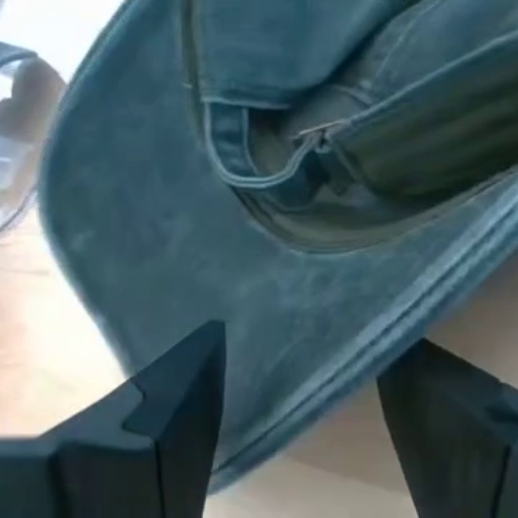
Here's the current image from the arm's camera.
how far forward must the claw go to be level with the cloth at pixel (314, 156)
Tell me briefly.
Approximately 4.8 cm.
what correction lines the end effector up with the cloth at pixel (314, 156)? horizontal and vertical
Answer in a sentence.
Translate 0.5 cm right and 3.6 cm up.
